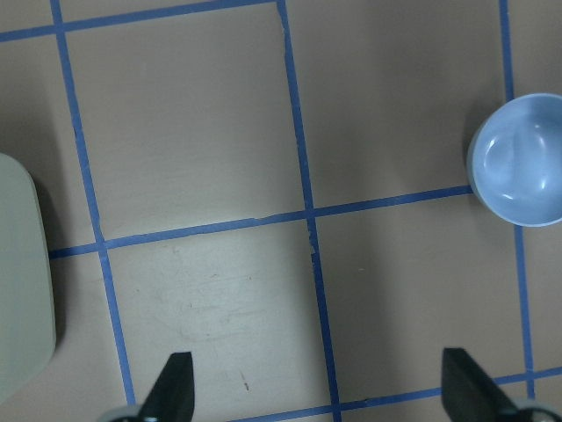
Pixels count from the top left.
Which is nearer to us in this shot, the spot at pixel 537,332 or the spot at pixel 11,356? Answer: That would be the spot at pixel 11,356.
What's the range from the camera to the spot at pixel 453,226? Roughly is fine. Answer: It's roughly 474 millimeters from the lens.
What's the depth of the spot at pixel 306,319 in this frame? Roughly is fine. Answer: About 482 millimeters.
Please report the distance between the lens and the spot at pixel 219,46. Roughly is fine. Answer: 446 millimeters or so.
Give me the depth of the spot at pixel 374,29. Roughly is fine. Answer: I'd estimate 448 millimeters.
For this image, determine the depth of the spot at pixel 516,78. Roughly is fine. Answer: Estimated at 457 millimeters.
